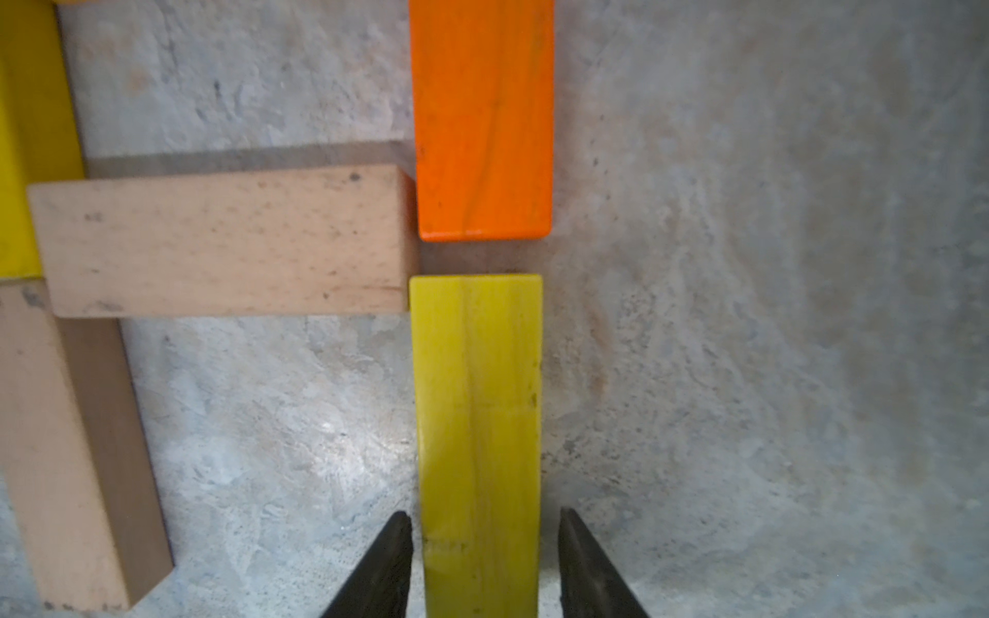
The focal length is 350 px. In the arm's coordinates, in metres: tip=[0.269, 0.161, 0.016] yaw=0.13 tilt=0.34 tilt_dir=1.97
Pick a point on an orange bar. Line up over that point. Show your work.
Orange bar: pixel (482, 117)
Going straight down, the gripper lands at: (481, 525)
Offset right in the picture ≈ 0.000 m
Offset up in the picture ≈ 0.094 m
Picture right, in the arm's axes = (cos(yaw), sin(yaw)) = (cos(0.13), sin(0.13)) = (0.992, 0.130)
Picture up, in the arm's axes = (-sin(yaw), cos(yaw)) = (-0.130, 0.992)
Move = offset right · picture right + offset up · picture up = 0.000 · (0.992, 0.130) + 0.094 · (-0.130, 0.992) = (-0.012, 0.093) m
New position = tip + move = (0.269, 0.161) + (-0.012, 0.093) = (0.257, 0.254) m
Distance to move = √((-0.012)² + 0.093²) = 0.094 m
Lined up already (within 0.02 m)? 0.094 ≥ 0.02, so no
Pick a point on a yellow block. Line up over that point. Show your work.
Yellow block: pixel (479, 428)
Going straight down, the gripper lands at: (481, 525)
Offset right in the picture ≈ 0.000 m
Offset up in the picture ≈ 0.031 m
Picture right, in the arm's axes = (cos(yaw), sin(yaw)) = (cos(0.13), sin(0.13)) = (0.992, 0.130)
Picture up, in the arm's axes = (-sin(yaw), cos(yaw)) = (-0.130, 0.992)
Move = offset right · picture right + offset up · picture up = 0.000 · (0.992, 0.130) + 0.031 · (-0.130, 0.992) = (-0.004, 0.031) m
New position = tip + move = (0.269, 0.161) + (-0.004, 0.031) = (0.265, 0.192) m
Distance to move = √((-0.004)² + 0.031²) = 0.031 m
Lined up already (within 0.02 m)? 0.031 ≥ 0.02, so no
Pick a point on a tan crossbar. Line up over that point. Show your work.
Tan crossbar: pixel (224, 241)
Going straight down, the gripper lands at: (481, 525)
Offset right in the picture ≈ -0.059 m
Offset up in the picture ≈ 0.070 m
Picture right, in the arm's axes = (cos(yaw), sin(yaw)) = (cos(0.13), sin(0.13)) = (0.992, 0.130)
Picture up, in the arm's axes = (-sin(yaw), cos(yaw)) = (-0.130, 0.992)
Move = offset right · picture right + offset up · picture up = -0.059 · (0.992, 0.130) + 0.070 · (-0.130, 0.992) = (-0.068, 0.062) m
New position = tip + move = (0.269, 0.161) + (-0.068, 0.062) = (0.201, 0.223) m
Distance to move = √((-0.068)² + 0.062²) = 0.092 m
Lined up already (within 0.02 m)? 0.092 ≥ 0.02, so no
